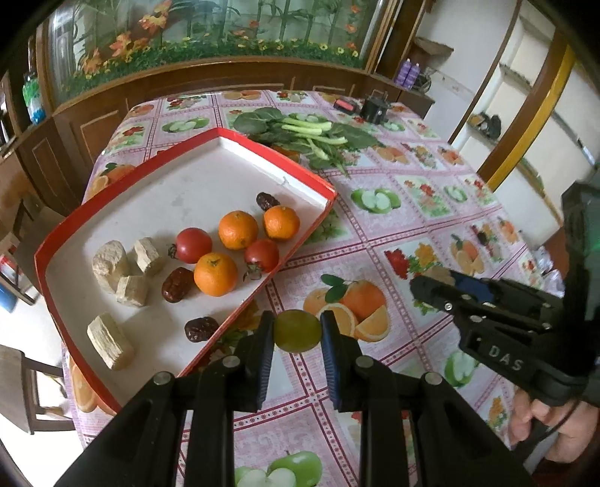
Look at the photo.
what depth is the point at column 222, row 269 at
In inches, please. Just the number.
6.5
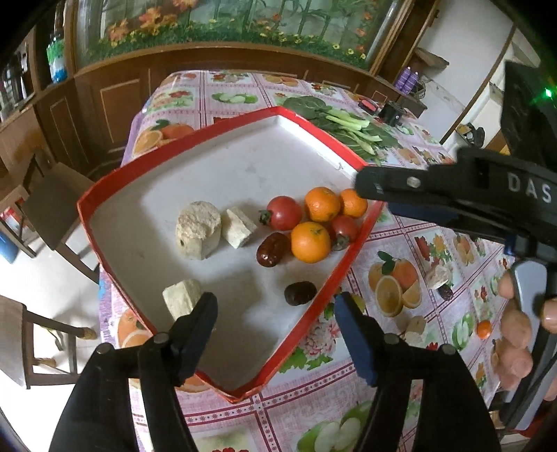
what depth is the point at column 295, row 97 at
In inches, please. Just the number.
13.5
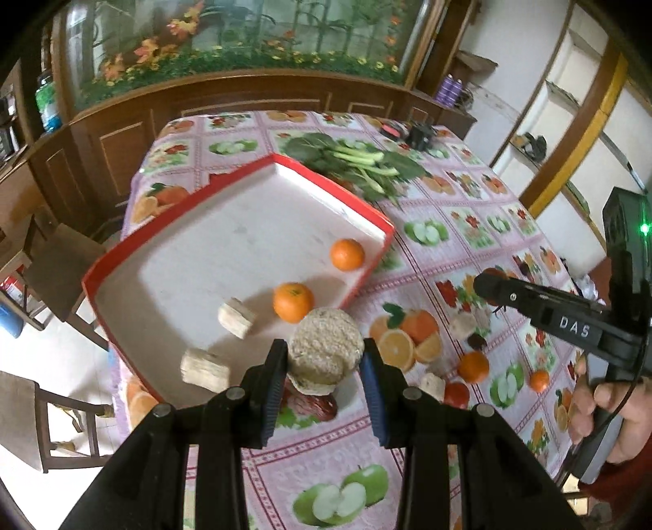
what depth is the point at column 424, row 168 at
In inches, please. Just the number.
17.9
